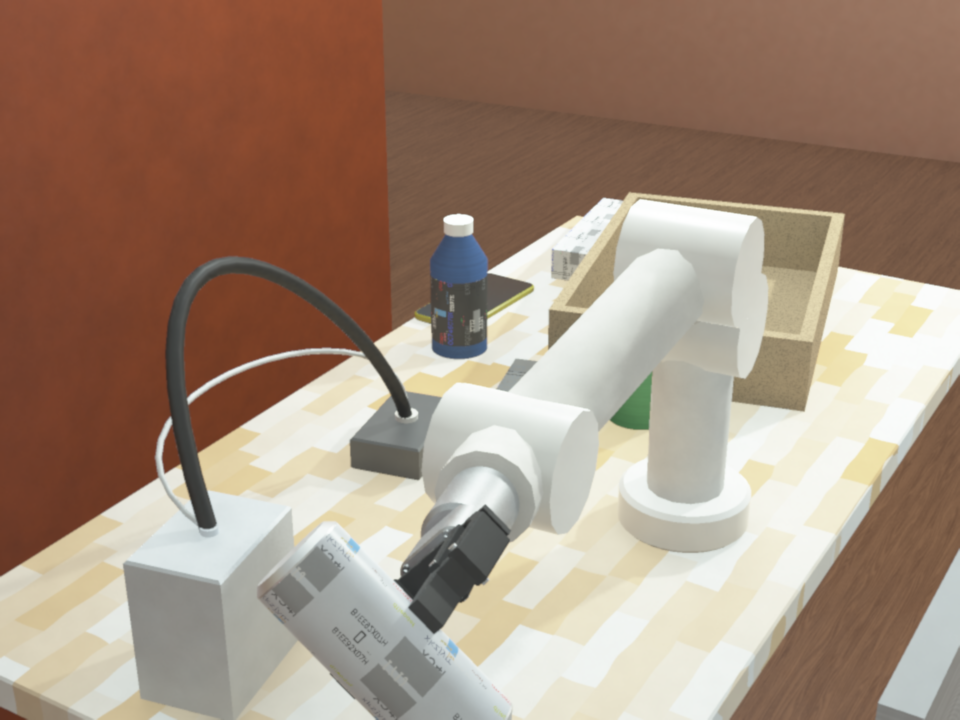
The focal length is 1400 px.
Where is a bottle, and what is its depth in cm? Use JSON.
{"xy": [458, 292], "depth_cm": 143.7}
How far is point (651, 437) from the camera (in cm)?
114.2
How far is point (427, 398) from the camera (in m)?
1.318
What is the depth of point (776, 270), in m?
1.687
